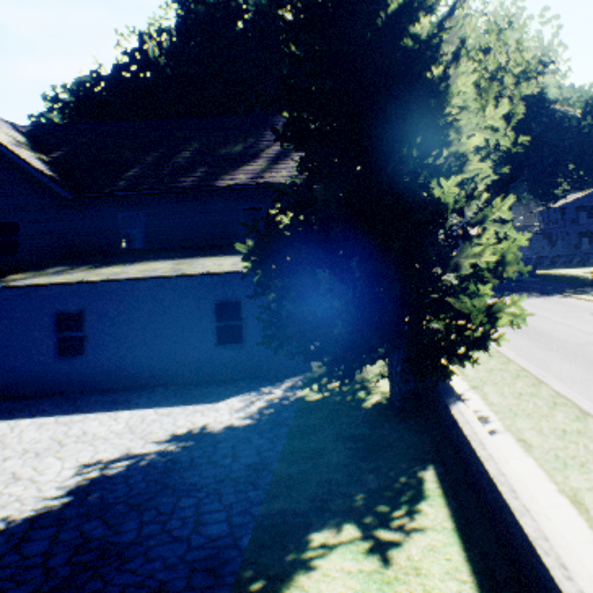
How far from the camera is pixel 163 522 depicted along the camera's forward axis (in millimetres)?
8935

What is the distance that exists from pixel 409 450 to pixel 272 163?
16037 millimetres

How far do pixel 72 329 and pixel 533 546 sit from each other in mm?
16453

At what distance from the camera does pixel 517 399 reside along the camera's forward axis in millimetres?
12208

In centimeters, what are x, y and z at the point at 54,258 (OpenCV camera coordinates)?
(-979, -185, 2367)

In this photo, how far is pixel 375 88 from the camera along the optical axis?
10996 millimetres

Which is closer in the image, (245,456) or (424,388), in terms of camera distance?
(245,456)

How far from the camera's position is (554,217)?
68.9 m

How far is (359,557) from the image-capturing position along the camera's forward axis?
719 cm

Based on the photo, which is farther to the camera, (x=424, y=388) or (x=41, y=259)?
(x=41, y=259)

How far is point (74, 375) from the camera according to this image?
61.3ft

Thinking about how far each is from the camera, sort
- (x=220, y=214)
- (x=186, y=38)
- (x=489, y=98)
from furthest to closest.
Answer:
(x=186, y=38), (x=489, y=98), (x=220, y=214)

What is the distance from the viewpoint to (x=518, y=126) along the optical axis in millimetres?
46231

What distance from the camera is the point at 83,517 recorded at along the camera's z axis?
9.49 metres

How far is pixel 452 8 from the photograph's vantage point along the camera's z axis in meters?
11.4

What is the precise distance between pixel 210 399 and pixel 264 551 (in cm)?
826

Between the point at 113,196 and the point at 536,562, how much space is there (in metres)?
21.1

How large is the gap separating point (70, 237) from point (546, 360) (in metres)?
19.3

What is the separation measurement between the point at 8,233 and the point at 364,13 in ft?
63.5

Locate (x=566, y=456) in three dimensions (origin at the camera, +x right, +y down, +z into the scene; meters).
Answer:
(4.67, 2.74, 8.89)

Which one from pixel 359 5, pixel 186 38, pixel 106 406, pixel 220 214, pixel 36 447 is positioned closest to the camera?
pixel 359 5

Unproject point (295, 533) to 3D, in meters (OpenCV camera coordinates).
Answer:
(0.08, 3.22, 8.02)

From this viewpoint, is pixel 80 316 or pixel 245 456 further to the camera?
pixel 80 316
